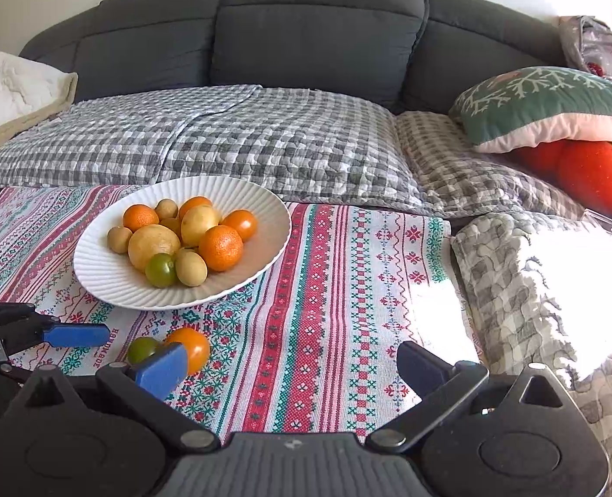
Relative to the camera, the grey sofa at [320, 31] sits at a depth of 70.5 centimeters.
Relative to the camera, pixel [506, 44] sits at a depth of 61.9 centimeters.
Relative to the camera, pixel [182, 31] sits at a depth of 78.6 centimeters.
